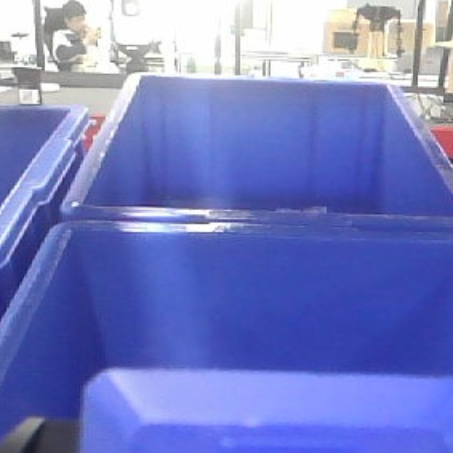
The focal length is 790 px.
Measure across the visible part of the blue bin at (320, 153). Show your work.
Actual size ≈ 33.9 cm
Opposite edges: (92, 146), (445, 157)
Size in pixels = √((445 − 92)² + (157 − 146)²) = 353 px
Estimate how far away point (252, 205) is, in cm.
105.0
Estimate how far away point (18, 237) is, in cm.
53.8
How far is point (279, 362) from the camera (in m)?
0.645
